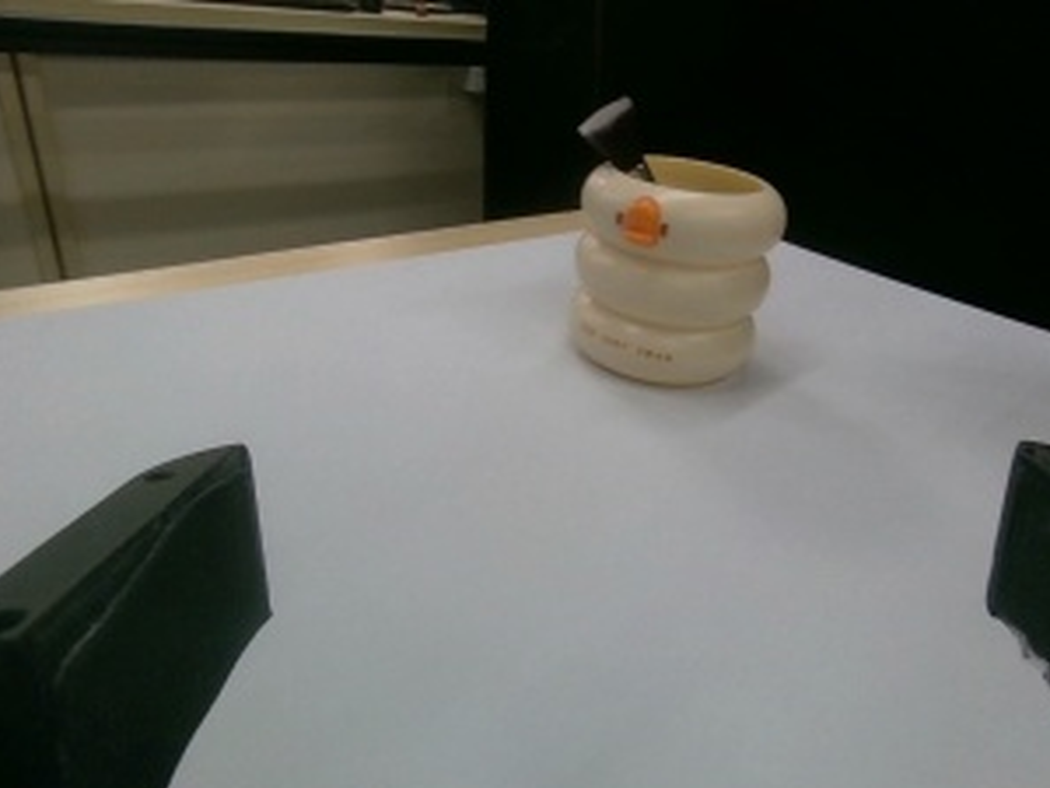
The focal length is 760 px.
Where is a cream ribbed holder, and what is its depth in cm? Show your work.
Pixel: (680, 236)
Edges: (580, 252), (765, 289)
Span in the image = √((765 - 580)² + (289 - 252)²) = 189 px
Actual span ≈ 9.5 cm
Distance = focal length · actual span / span in the image = 760 · 9.5 / 189 = 38.2 cm
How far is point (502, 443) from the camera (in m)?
0.33
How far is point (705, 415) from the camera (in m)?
0.37
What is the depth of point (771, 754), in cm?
20.8
